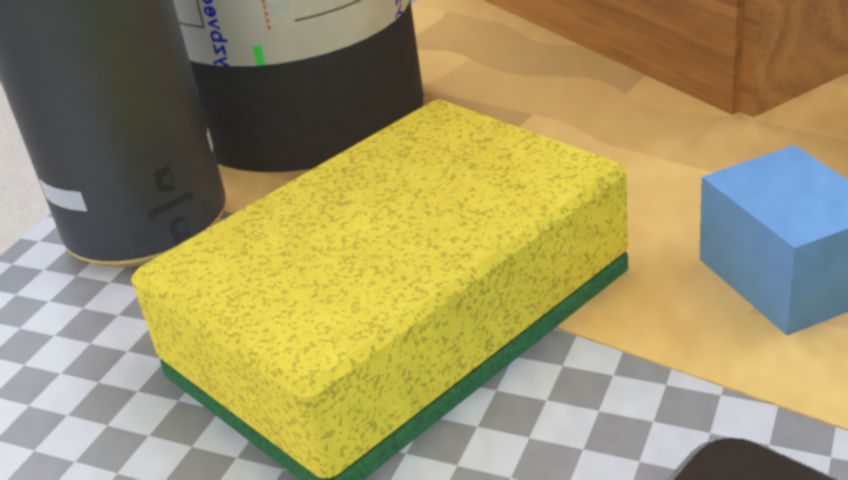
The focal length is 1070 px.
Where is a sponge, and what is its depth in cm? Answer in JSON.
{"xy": [384, 285], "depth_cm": 24.5}
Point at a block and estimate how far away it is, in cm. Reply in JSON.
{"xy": [779, 236], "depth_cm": 25.4}
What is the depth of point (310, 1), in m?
0.332
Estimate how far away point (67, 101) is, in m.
0.291
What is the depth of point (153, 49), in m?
0.296
